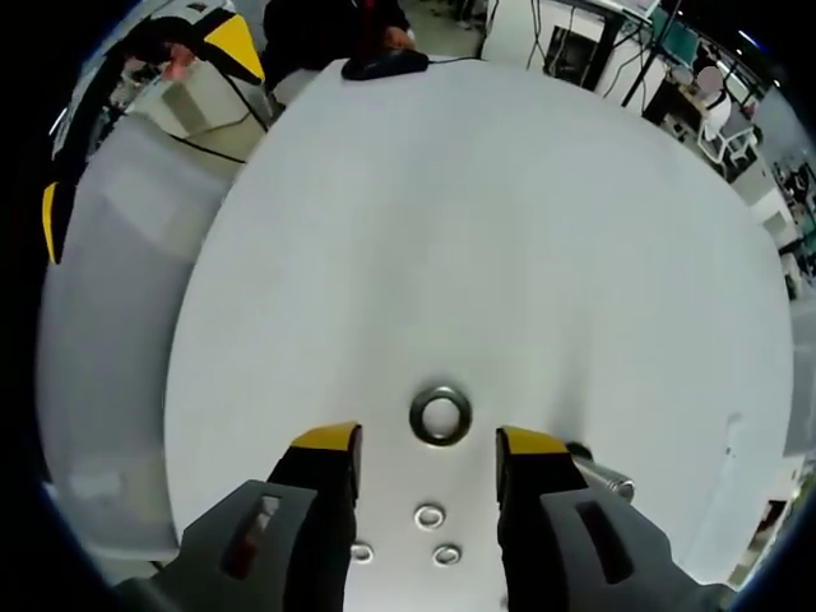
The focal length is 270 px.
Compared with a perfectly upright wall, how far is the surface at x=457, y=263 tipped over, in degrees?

90

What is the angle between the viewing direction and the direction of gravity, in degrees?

16

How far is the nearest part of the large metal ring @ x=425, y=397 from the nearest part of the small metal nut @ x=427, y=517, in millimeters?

37

